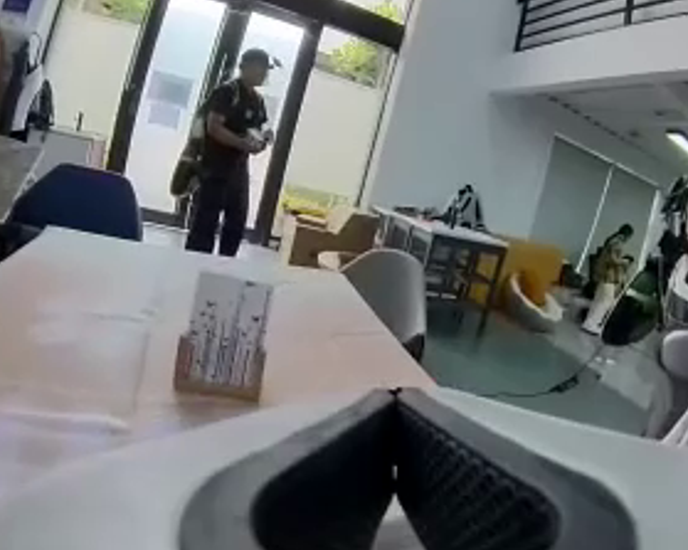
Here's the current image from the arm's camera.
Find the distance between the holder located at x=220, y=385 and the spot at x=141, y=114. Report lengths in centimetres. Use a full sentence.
The Euclidean distance from the holder located at x=220, y=385 to the spot at x=141, y=114 measures 382.9 centimetres.

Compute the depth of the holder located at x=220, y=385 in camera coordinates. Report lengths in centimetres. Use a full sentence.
The distance from the camera to the holder located at x=220, y=385 is 44.8 centimetres.

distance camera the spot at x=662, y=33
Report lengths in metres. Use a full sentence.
The estimated depth of the spot at x=662, y=33 from the camera is 1.877 metres.

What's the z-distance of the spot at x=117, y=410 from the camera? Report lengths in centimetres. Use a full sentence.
The depth of the spot at x=117, y=410 is 36.8 centimetres.

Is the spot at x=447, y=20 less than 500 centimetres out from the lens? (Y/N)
Y

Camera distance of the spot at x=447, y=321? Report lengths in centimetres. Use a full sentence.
Looking through the camera, the spot at x=447, y=321 is about 335.8 centimetres away.

